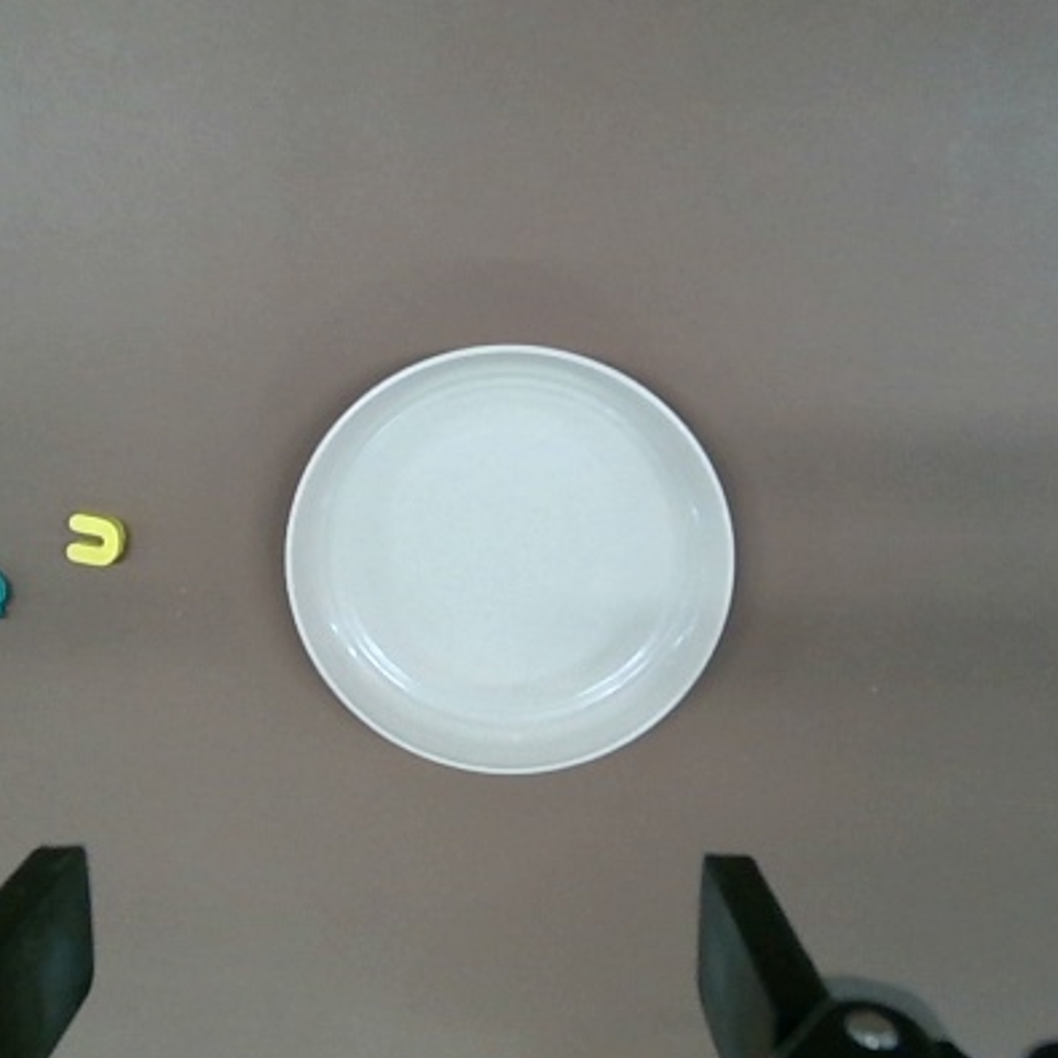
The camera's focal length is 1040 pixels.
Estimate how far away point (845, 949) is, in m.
0.524
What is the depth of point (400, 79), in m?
0.435
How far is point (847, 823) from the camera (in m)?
0.508
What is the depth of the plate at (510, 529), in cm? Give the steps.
Physical size ≈ 19.7 cm
Edge pixels: (287, 559), (732, 559)
Apparent size = 732 - 287 = 445 px
Depth = focal length * physical size / apparent size = 1040 * 19.7 / 445 = 46.0 cm
